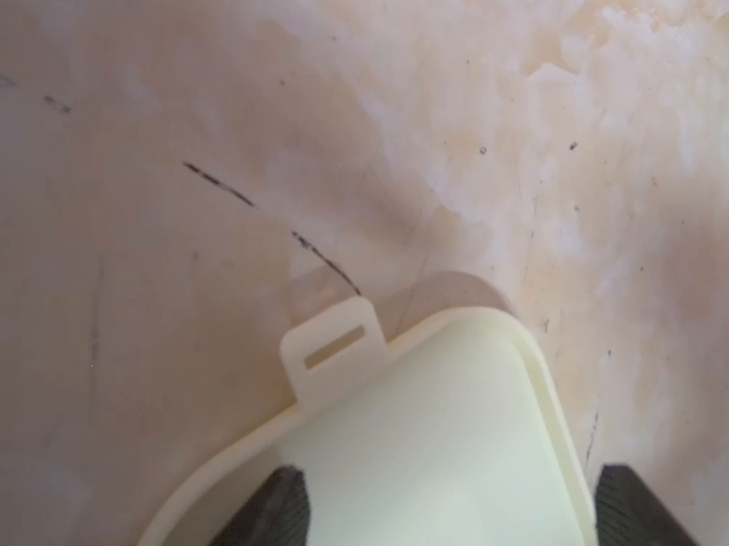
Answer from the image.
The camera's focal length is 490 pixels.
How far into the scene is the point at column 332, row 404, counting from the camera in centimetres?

11.3

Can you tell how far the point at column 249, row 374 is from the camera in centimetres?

10.5

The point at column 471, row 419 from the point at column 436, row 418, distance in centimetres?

1.1

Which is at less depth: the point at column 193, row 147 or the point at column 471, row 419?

point at column 193, row 147

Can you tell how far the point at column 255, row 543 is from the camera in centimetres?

8.2

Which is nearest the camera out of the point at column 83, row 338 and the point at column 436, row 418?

point at column 83, row 338

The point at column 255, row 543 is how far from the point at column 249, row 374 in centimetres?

3.1

